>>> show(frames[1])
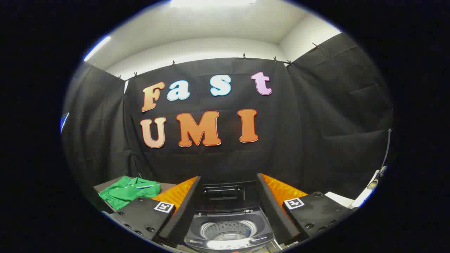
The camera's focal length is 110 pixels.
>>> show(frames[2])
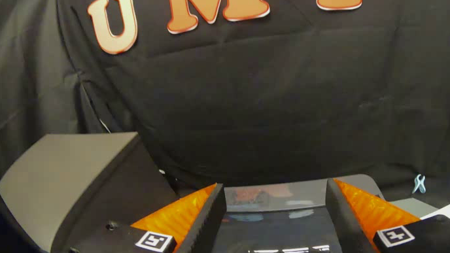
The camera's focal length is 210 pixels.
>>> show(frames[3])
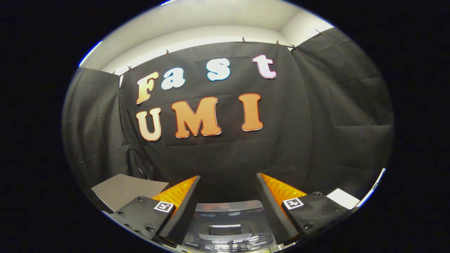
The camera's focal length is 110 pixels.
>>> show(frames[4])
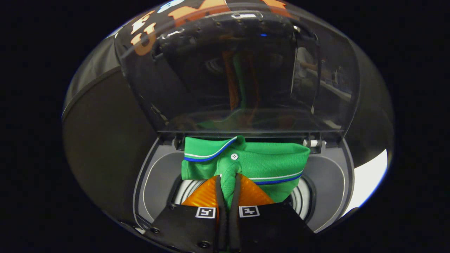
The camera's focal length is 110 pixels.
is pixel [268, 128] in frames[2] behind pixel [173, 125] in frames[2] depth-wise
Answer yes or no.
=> No.
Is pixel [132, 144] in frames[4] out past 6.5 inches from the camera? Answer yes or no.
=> Yes.
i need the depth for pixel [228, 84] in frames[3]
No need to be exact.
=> 31 inches.
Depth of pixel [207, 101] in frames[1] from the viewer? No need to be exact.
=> 38 inches.
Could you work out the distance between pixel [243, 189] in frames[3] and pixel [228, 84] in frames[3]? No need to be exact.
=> 40 inches.
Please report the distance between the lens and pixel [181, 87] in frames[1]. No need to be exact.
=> 38 inches.
